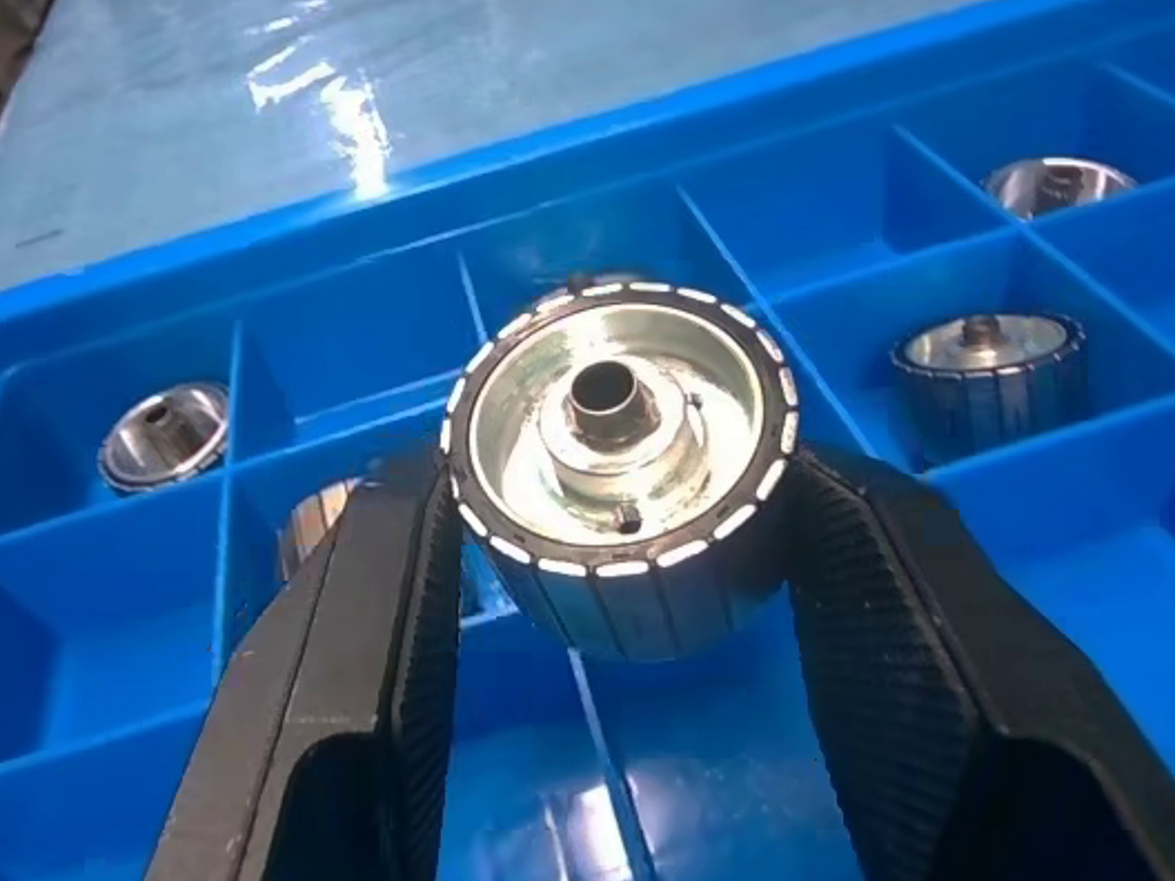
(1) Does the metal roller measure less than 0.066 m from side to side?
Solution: Yes.
